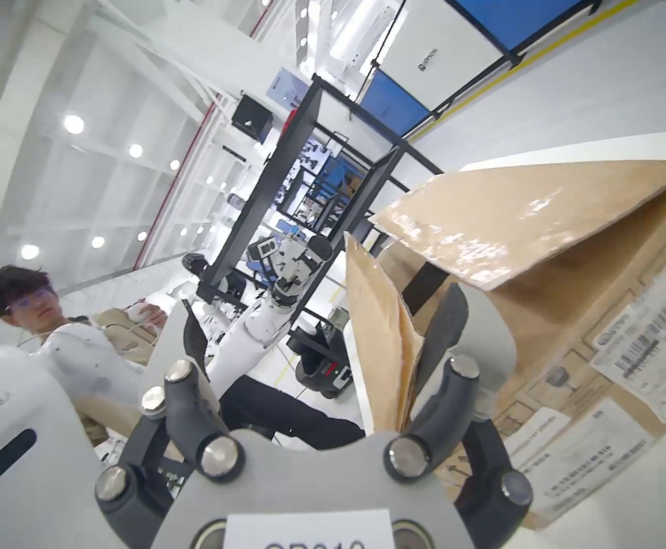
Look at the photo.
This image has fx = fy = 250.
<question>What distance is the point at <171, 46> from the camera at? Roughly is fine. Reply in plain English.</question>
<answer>I'd say 2.9 metres.</answer>
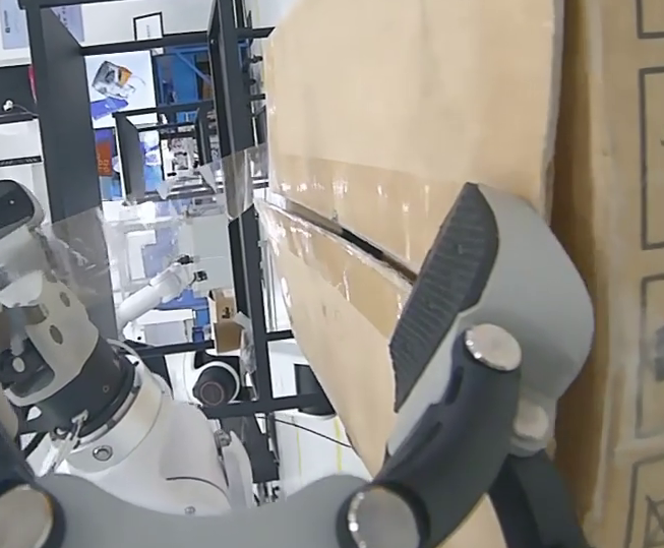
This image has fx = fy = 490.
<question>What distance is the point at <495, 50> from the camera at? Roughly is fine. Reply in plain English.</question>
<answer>I'd say 0.1 metres.</answer>
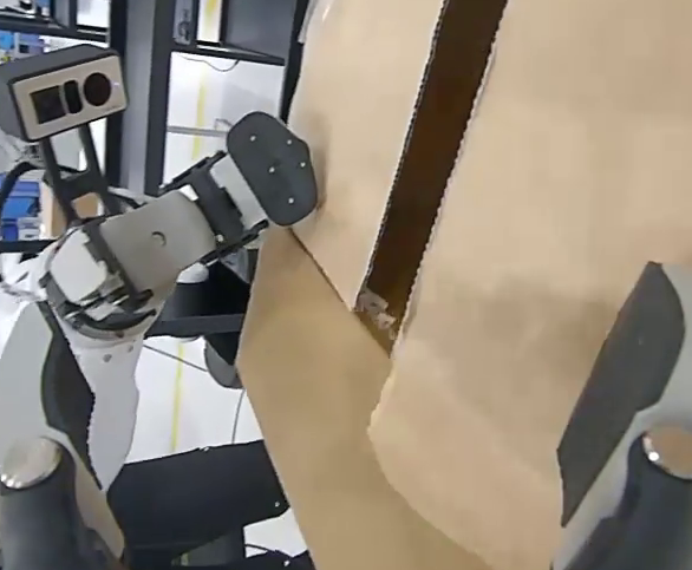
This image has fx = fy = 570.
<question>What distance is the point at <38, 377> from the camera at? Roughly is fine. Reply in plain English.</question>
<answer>I'd say 0.1 metres.</answer>
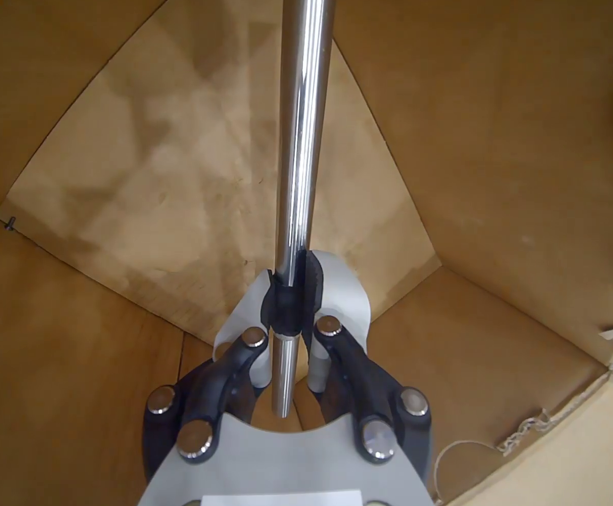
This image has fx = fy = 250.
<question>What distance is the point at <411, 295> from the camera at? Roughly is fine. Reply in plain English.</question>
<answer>I'd say 0.3 metres.</answer>
